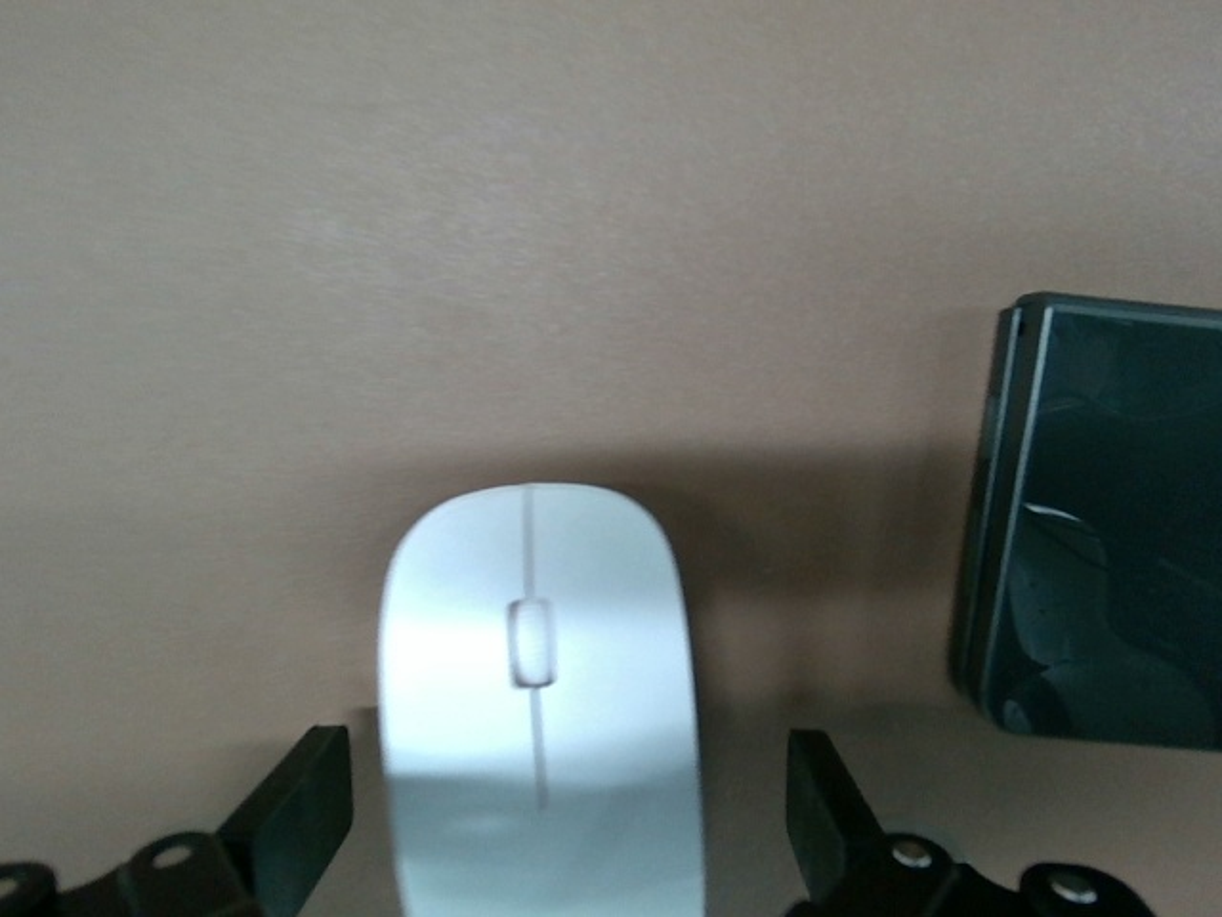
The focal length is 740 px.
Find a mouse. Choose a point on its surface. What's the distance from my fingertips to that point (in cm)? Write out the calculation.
Where the fingertips would meet: at (570, 746), depth ≈ 16.4 cm
Mouse: at (537, 686), depth ≈ 13.3 cm
Ahead = object depth - fingertip depth = 13.3 - 16.4 = -3.1 cm
Right of the fingertips ≈ -0.4 cm
Down from the fingertips ≈ -2.3 cm
Straight-line distance = √(ahead² + right² + down²) = √((-3.1)² + (-0.4)² + (-2.3)²) = 3.9 cm
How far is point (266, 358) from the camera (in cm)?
14.7
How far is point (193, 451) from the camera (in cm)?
14.9
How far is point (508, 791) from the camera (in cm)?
13.2
